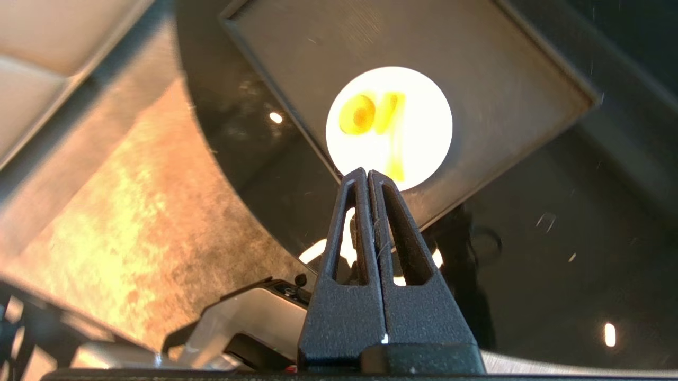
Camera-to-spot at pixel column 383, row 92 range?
0.334 m

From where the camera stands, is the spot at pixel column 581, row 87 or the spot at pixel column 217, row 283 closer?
the spot at pixel column 581, row 87

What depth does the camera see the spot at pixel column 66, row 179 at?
1.124 m

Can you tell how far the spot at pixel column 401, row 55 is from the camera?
0.363 m

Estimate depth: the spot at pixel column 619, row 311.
0.306 m

